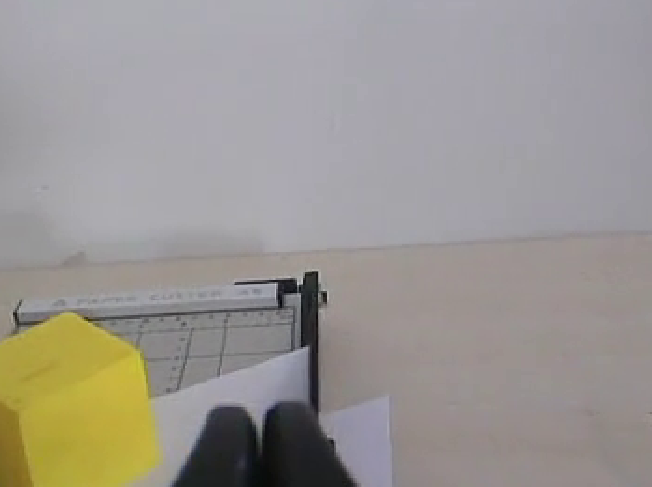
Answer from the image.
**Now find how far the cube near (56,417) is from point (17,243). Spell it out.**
Thirty-seven centimetres.

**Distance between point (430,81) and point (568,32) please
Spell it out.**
Nine centimetres.

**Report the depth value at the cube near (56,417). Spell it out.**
Thirty-seven centimetres.

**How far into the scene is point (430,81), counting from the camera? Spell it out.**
Sixty-four centimetres.

